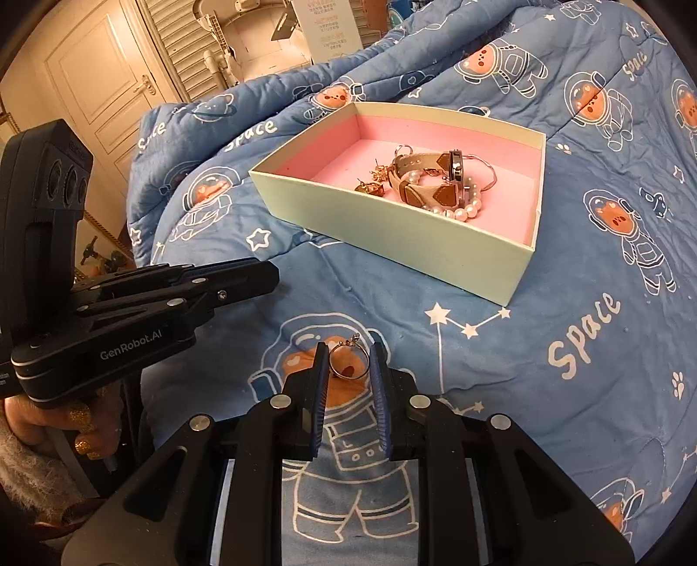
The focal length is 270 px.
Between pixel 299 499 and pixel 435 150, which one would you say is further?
pixel 435 150

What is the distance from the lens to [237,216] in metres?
0.23

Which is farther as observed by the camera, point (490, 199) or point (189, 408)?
point (490, 199)

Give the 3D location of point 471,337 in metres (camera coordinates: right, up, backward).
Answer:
(0.065, -0.029, -0.128)

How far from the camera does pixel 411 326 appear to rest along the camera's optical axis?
0.14 meters

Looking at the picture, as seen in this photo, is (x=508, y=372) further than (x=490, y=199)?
No

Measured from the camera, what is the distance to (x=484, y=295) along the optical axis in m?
0.14

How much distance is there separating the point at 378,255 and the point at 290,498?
0.15 metres

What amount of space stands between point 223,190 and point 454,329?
259 millimetres

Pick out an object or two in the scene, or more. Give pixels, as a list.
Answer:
- thin ring (348, 361)
- blue space-print quilt (587, 348)
- beige-strap watch (435, 183)
- white door (104, 87)
- pearl bracelet (461, 209)

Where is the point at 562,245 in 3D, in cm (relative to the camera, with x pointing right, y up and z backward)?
(15.0, 2.5, -14.3)

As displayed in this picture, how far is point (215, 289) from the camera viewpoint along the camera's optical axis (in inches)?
4.64

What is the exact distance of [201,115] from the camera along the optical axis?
0.25m

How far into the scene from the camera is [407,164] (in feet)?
0.67

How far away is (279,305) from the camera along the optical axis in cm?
16.6

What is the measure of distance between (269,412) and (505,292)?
0.405 feet

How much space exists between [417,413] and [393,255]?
10.6cm

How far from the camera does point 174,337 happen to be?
0.08 meters
